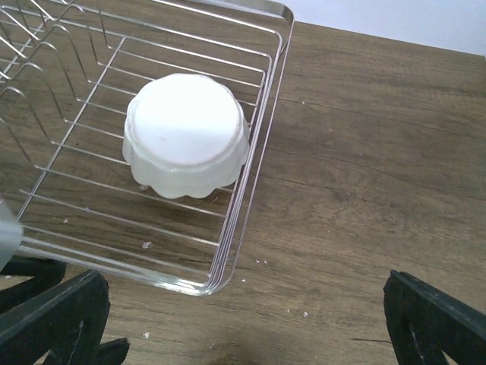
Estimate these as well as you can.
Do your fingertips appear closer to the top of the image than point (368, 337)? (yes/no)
yes

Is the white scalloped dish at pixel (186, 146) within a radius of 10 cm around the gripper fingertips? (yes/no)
no

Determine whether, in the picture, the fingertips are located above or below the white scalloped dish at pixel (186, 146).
below

